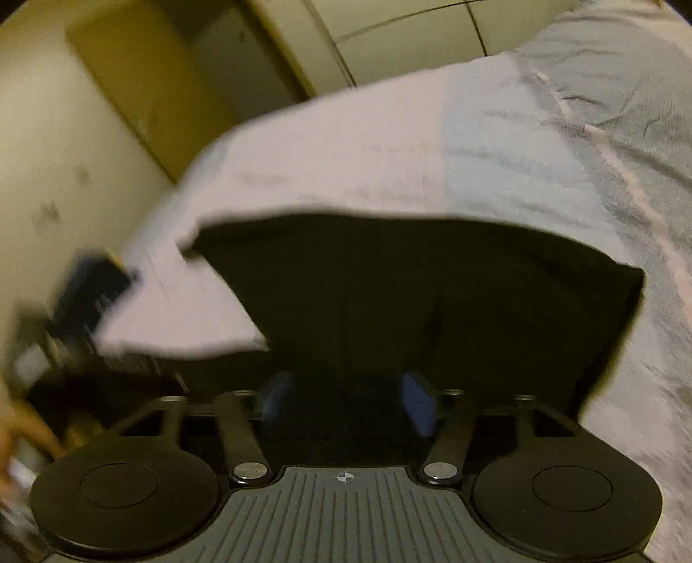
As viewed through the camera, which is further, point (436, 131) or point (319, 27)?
point (319, 27)

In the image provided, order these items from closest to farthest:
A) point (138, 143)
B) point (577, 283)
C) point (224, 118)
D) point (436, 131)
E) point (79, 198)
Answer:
point (577, 283) → point (436, 131) → point (79, 198) → point (138, 143) → point (224, 118)

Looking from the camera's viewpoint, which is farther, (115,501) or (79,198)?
(79,198)

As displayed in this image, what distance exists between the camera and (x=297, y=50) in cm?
159.7

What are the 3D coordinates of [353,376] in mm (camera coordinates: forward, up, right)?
(267, -65, 12)

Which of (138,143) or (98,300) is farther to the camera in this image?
(138,143)

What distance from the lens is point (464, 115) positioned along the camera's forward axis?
51.7cm

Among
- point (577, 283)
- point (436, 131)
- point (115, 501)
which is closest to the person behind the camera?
point (115, 501)

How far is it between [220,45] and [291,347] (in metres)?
2.70

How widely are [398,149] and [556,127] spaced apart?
11.27 inches

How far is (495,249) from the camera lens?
28.6 centimetres

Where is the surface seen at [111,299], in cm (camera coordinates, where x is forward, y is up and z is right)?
(74.8, 0.1, -64.8)

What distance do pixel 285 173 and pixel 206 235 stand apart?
22.4 cm

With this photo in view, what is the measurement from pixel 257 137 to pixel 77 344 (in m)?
0.89

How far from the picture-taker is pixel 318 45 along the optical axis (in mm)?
1545

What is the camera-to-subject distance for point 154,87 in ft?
5.25

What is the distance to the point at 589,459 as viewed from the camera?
4.9 centimetres

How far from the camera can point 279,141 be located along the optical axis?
2.876 ft

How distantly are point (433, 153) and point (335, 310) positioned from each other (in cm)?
32.6

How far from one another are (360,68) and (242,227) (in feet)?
5.59

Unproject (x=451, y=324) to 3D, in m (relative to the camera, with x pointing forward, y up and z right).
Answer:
(0.261, -0.021, 0.094)

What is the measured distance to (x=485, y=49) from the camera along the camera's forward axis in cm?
128.2

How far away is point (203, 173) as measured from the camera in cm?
106.7
